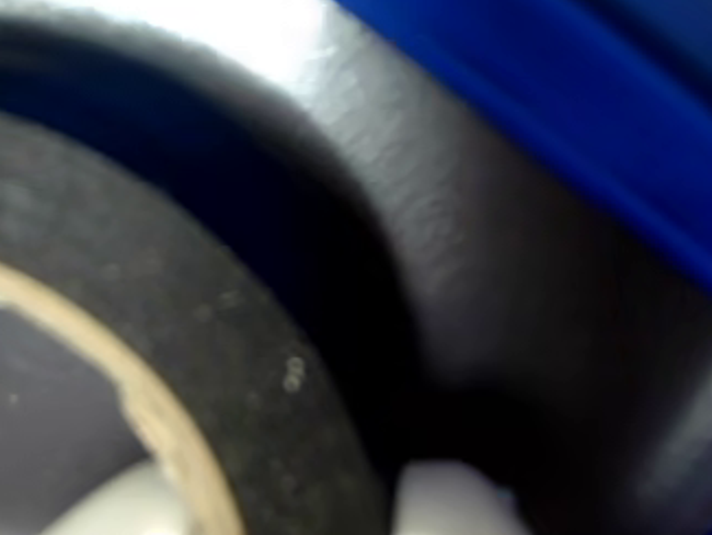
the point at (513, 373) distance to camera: 12.1 cm
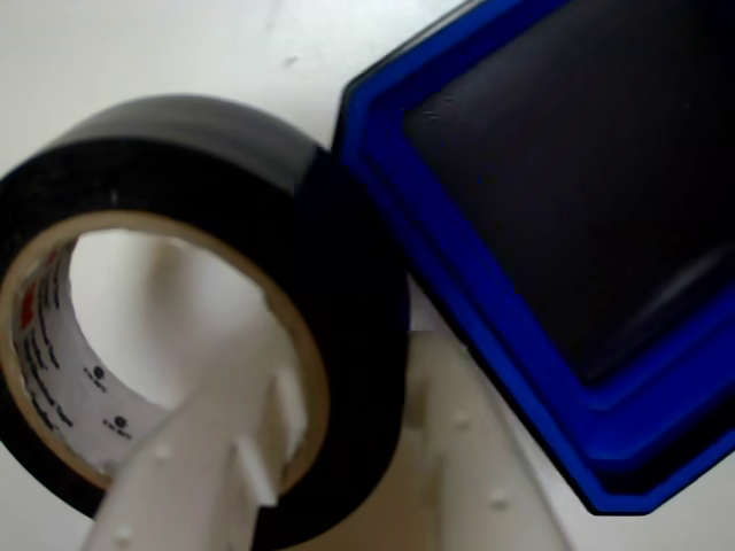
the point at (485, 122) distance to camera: 14.1 cm
